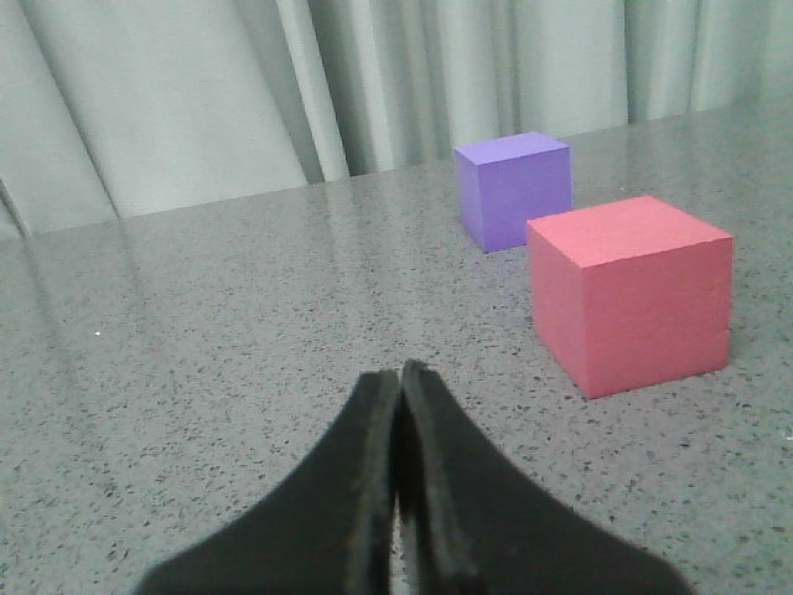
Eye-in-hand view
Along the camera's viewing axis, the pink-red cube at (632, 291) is 227 millimeters out.
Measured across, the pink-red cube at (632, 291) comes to 83 millimeters.
